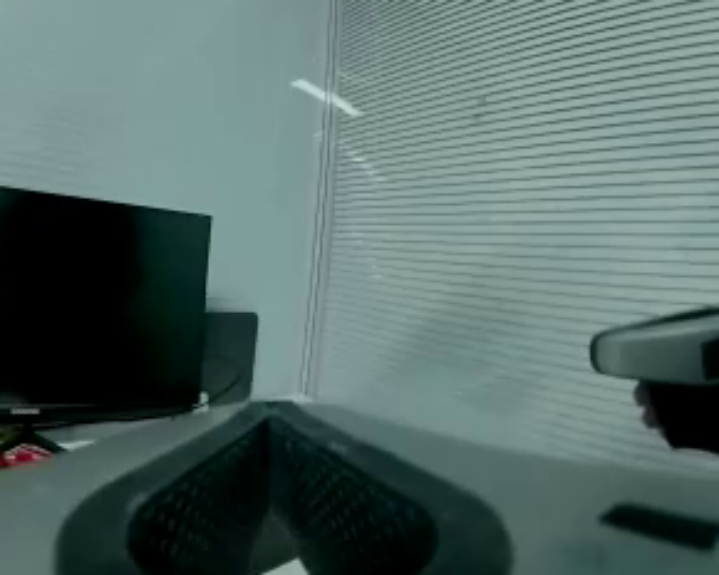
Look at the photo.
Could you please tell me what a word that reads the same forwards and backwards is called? A palindrome
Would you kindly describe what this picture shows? A dark gripper points toward a black monitor on the left and a wall with horizontal blinds on the right, with part of a grey and black object at the right edge.
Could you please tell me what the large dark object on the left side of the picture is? A black monitor
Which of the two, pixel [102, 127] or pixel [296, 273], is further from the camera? Pixel [296, 273].
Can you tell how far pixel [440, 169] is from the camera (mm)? About 907 millimetres.
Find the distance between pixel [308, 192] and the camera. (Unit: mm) About 1095 millimetres.
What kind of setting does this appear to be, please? An indoor room, like an office
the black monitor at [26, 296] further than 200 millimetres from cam Yes.
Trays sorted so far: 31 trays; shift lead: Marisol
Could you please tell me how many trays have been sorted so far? So far, 31 trays have been sorted.
